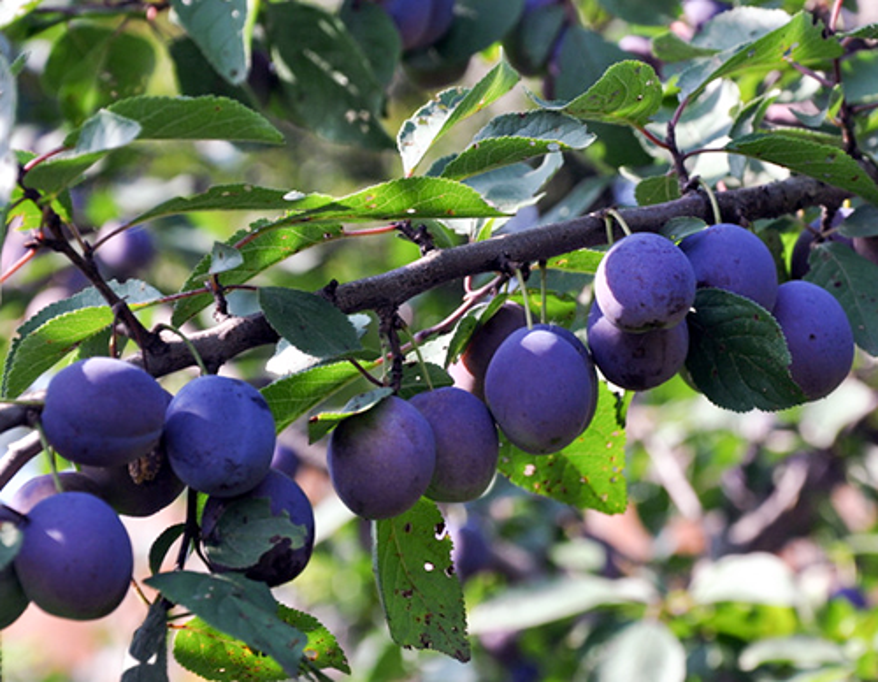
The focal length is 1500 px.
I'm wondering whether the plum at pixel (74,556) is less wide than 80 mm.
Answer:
Yes.
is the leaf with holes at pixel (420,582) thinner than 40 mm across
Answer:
Yes.
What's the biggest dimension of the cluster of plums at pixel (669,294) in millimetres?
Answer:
83
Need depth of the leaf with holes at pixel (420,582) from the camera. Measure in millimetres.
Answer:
516
